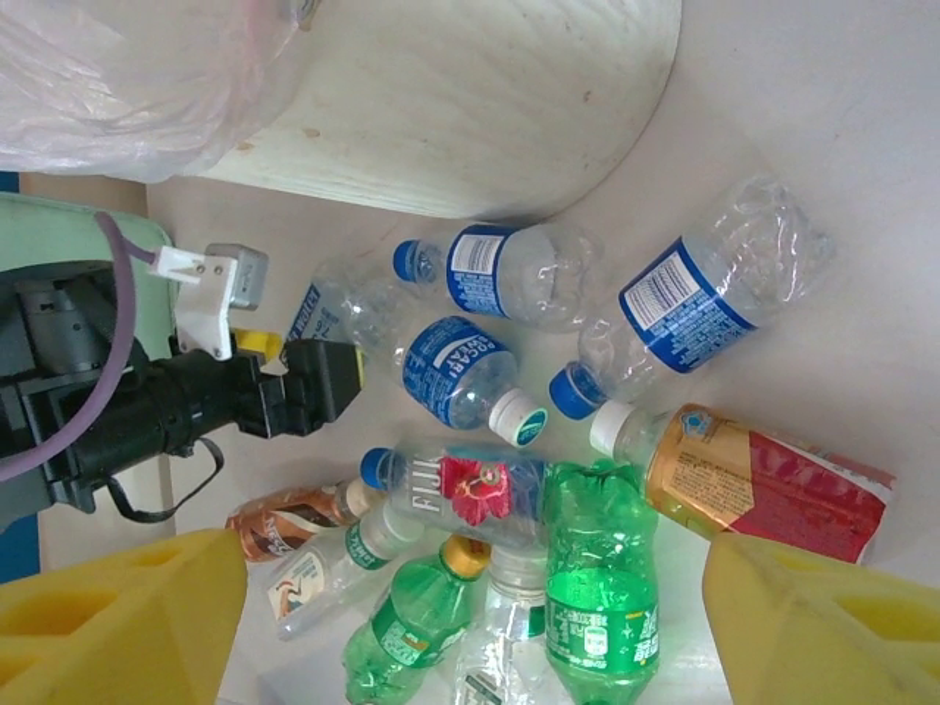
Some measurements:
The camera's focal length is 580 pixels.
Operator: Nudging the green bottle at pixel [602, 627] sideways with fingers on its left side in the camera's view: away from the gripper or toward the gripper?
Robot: away from the gripper
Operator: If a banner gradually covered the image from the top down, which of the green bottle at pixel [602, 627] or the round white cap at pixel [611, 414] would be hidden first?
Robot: the round white cap
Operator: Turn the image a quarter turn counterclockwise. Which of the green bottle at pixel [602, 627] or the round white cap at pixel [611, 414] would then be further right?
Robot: the green bottle
